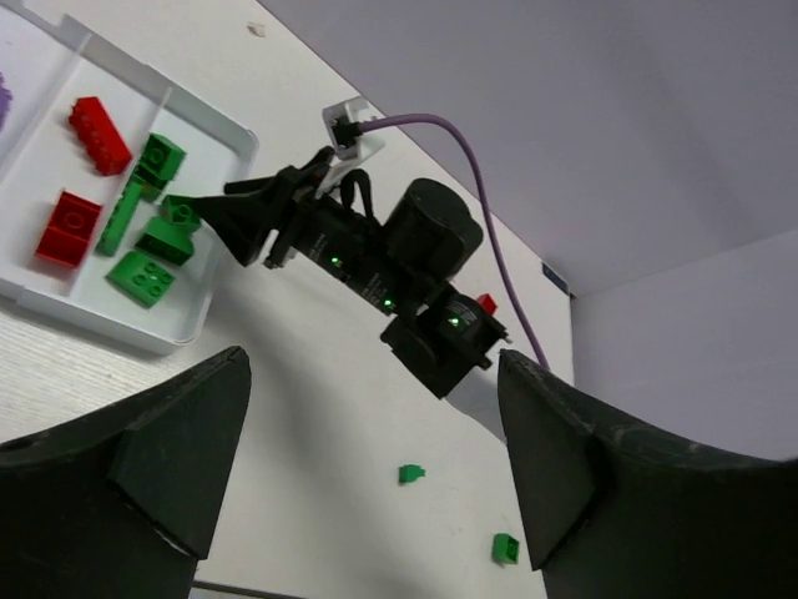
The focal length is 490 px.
How deep is the small green brick at pixel (137, 275) relative to the fingertips, in the gripper's pointing direction?
21 centimetres.
How far apart sideways are the gripper tips and the small green brick at pixel (137, 275), and in what direction?
22 centimetres left.
